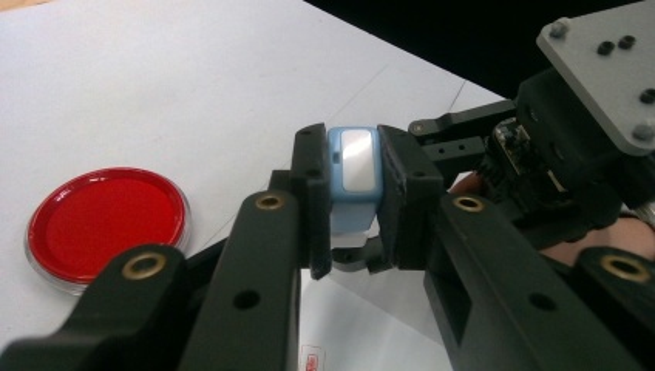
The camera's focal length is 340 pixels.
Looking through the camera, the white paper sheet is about 12 inches away.
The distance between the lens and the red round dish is 7 inches.
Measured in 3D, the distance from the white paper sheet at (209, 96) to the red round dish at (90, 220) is 6 inches.
